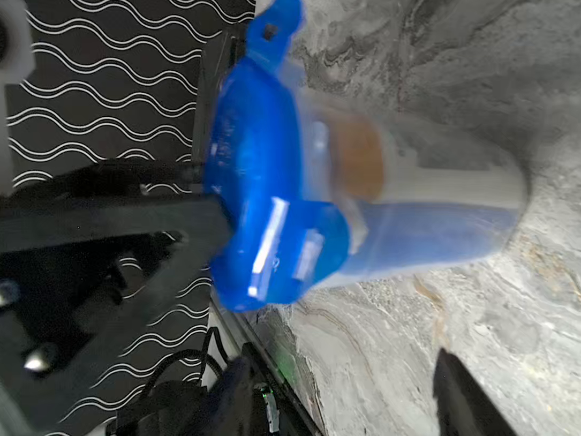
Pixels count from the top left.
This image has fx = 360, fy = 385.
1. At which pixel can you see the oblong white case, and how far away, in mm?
This image doesn't seem to have an oblong white case in it.
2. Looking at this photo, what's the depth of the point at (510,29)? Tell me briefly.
The depth at the point at (510,29) is 177 mm.
